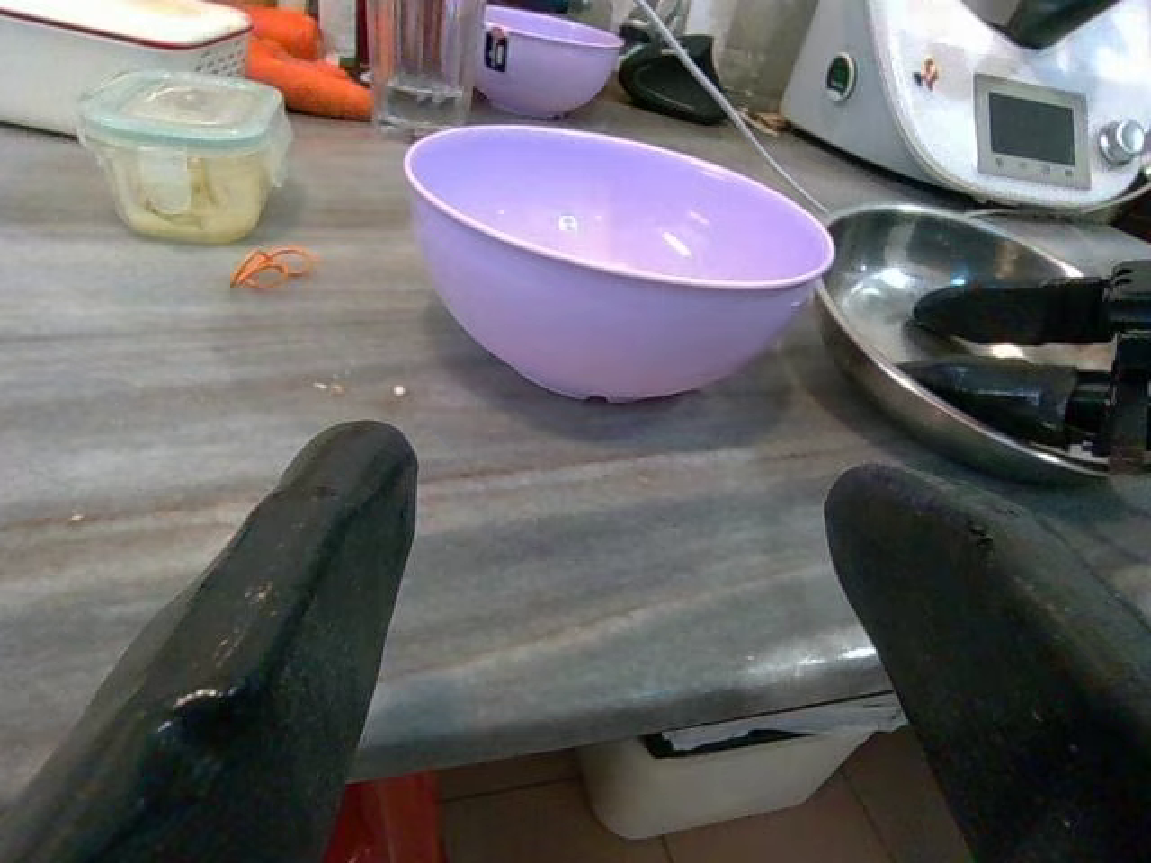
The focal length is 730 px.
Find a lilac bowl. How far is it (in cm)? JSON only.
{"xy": [633, 301], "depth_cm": 19.4}
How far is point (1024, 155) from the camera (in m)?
0.602
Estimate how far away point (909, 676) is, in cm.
8.5
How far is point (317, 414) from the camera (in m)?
0.218
